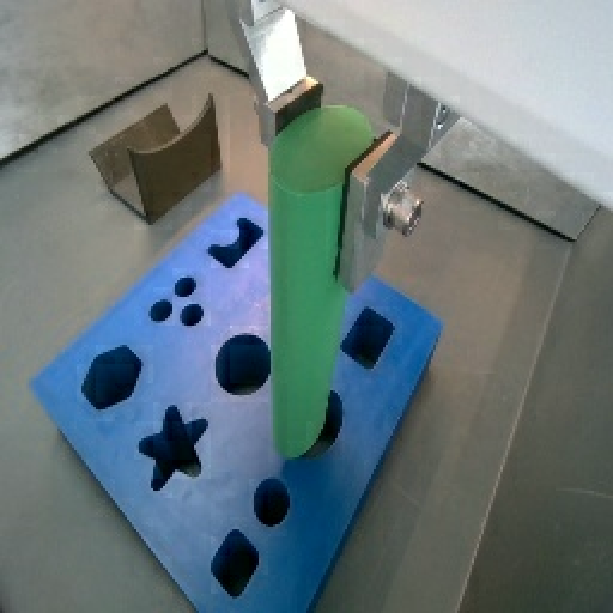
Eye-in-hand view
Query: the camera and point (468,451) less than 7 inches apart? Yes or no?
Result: no
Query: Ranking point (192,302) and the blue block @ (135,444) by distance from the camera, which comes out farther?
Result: point (192,302)
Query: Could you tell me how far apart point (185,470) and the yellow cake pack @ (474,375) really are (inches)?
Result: not found
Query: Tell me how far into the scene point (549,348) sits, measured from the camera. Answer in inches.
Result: 13.4 inches
